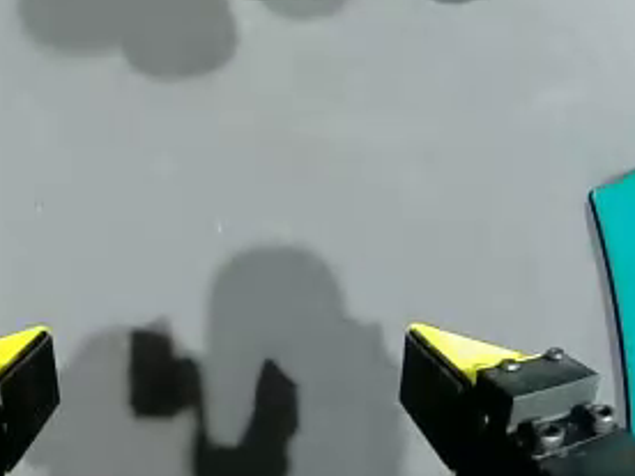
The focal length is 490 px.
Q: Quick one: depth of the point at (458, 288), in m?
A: 0.280 m
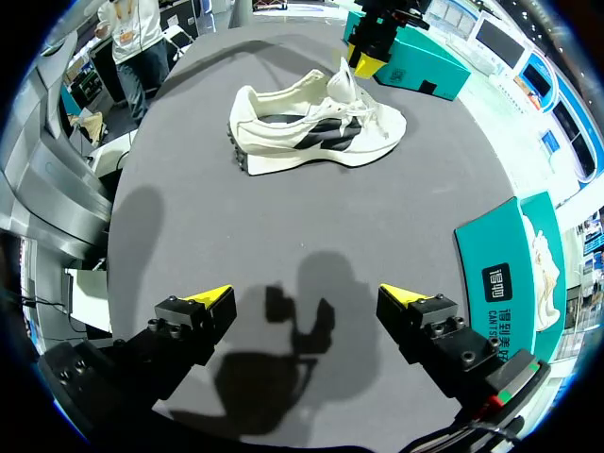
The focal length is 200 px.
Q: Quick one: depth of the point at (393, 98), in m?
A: 0.393 m
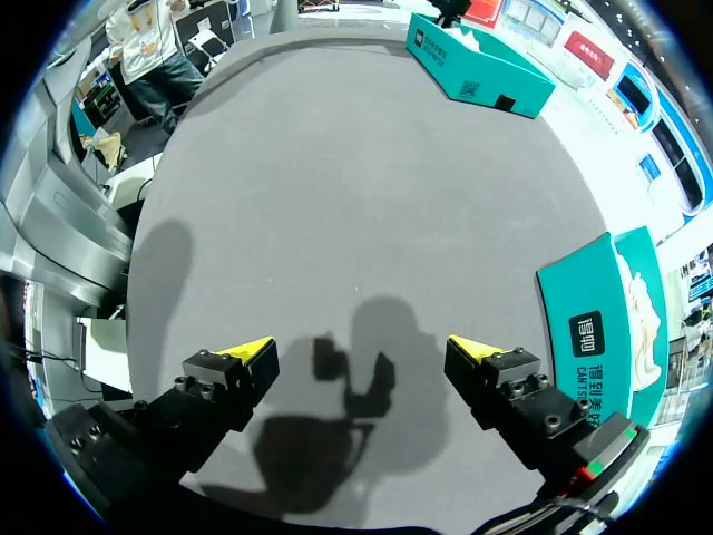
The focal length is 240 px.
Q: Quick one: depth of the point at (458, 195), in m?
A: 0.313 m
